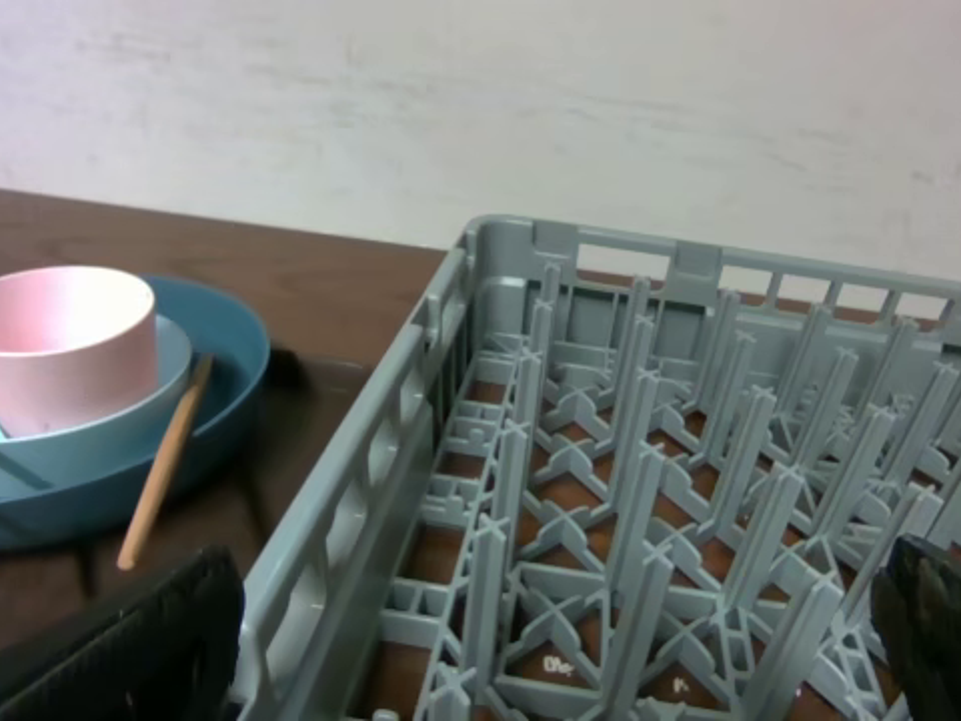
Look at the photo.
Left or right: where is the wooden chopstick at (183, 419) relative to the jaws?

left

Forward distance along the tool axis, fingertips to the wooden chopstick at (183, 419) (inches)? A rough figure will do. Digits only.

7

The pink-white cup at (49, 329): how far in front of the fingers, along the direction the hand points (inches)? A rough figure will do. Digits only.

8

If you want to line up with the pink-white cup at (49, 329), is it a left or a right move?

left

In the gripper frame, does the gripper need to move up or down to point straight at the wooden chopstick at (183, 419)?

down

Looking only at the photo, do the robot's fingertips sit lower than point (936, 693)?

no

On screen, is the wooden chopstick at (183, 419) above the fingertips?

yes

